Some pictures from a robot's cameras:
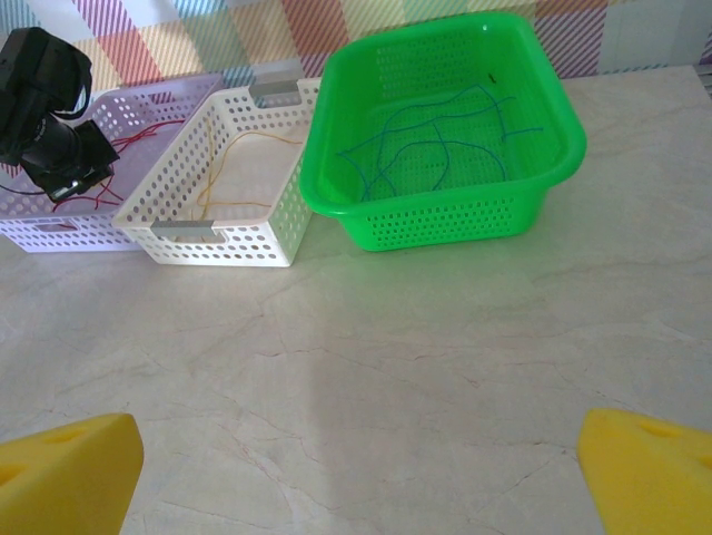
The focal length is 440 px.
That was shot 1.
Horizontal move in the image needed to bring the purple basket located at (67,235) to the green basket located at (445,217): right.
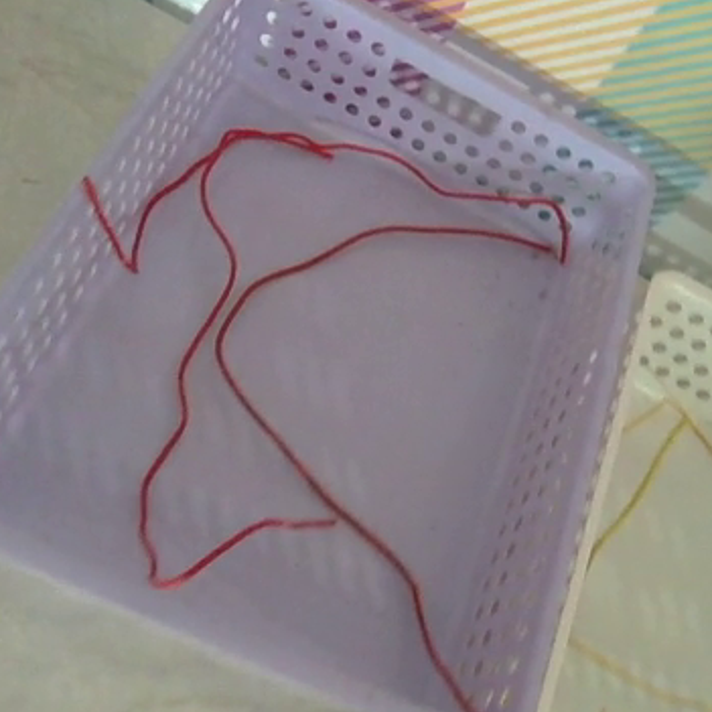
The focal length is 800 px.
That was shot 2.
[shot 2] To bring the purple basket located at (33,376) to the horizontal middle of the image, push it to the right.
